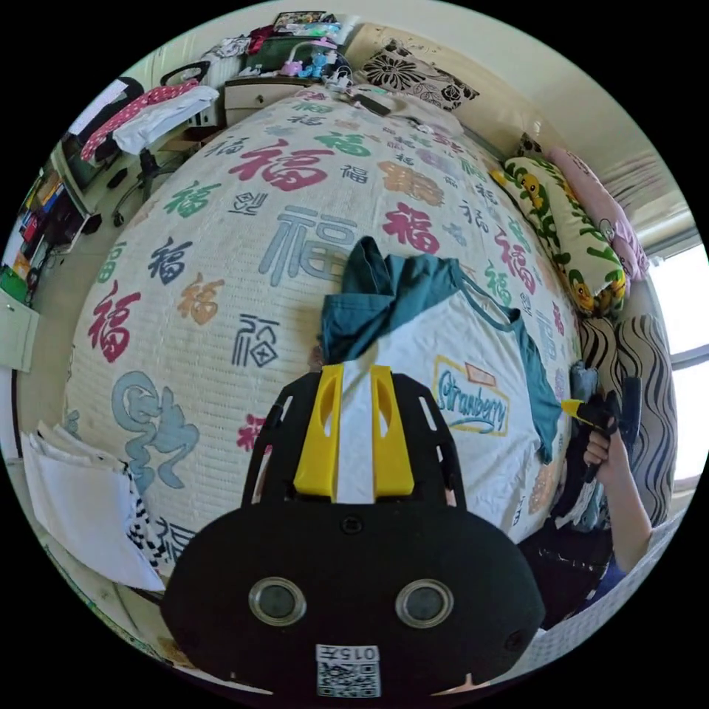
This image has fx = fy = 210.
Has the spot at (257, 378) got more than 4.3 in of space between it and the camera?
yes
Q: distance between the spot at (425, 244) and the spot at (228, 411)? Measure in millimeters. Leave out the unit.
453
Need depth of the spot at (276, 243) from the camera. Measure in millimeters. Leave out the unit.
278
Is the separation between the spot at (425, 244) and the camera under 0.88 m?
yes
